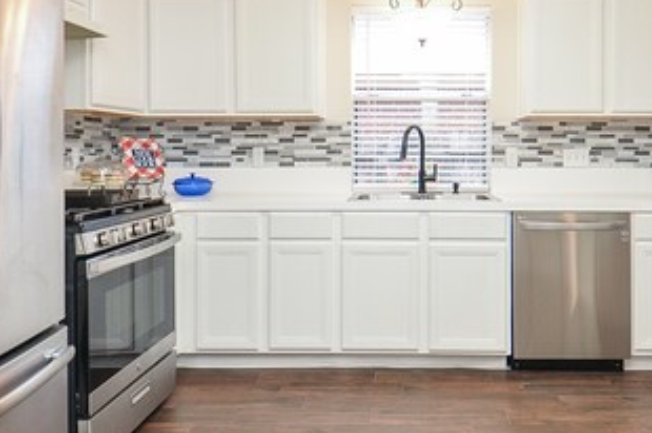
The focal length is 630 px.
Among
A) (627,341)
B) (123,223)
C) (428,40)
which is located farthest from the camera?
(428,40)

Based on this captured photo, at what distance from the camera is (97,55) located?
336cm

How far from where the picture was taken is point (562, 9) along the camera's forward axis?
3366mm

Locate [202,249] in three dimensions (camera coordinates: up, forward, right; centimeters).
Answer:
(-16, 354, -64)

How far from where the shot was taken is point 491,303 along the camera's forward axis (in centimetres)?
333

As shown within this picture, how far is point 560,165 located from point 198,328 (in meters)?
2.34

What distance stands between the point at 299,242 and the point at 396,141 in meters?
0.98

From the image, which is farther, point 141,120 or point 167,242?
point 141,120

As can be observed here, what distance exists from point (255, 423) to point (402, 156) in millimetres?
1727

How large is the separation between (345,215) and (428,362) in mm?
923

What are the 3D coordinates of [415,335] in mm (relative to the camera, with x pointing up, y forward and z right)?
(-633, 3407, 498)

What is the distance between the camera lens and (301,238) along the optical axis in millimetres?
3461

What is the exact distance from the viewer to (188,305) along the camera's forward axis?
11.7 ft

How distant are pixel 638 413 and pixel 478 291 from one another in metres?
0.96

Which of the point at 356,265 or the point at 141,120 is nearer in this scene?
the point at 356,265

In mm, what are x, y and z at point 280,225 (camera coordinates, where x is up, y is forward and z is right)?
(-42, 3467, -224)

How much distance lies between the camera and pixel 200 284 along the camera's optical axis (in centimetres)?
355

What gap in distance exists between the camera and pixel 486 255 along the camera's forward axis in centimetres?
332

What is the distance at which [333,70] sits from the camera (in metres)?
3.94

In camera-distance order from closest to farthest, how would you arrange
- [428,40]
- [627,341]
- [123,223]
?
1. [123,223]
2. [627,341]
3. [428,40]

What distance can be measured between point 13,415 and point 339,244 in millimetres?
1978

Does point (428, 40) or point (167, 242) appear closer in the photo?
point (167, 242)

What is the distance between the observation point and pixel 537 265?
3.25 m
